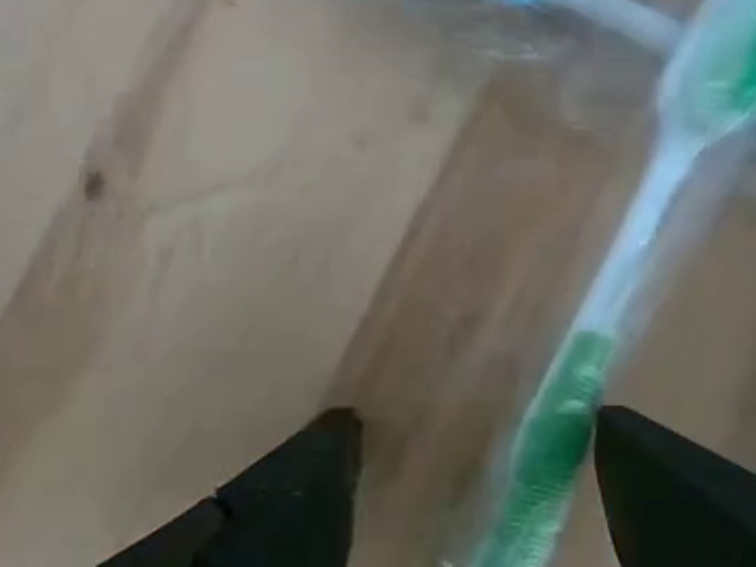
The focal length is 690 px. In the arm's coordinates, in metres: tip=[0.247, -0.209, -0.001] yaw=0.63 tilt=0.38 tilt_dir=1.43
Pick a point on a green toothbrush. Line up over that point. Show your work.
Green toothbrush: at (744, 41)
Going straight down, the gripper lands at: (464, 426)
Error right in the picture ≈ 0.041 m
Error up in the picture ≈ 0.062 m
Picture right, in the arm's axes = (cos(yaw), sin(yaw)) = (cos(0.63), sin(0.63)) = (0.808, 0.589)
Picture up, in the arm's axes = (-sin(yaw), cos(yaw)) = (-0.589, 0.808)
Move = error right * picture right + error up * picture up = 0.041 * (0.808, 0.589) + 0.062 * (-0.589, 0.808) = (-0.003, 0.074) m
Target = tip + move = (0.247, -0.209) + (-0.003, 0.074) = (0.244, -0.135) m
Length of the move = sqrt((-0.003)^2 + 0.074^2) = 0.074 m
Lined up before the move (within 0.02 m)? 0.074 >= 0.02, so no
